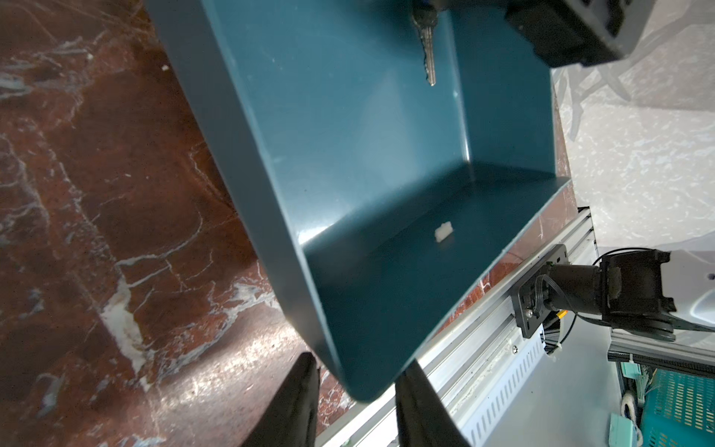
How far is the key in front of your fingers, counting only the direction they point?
13.7 cm.
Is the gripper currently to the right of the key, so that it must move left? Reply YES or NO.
NO.
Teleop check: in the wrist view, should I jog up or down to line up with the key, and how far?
Up by 12.2 cm.
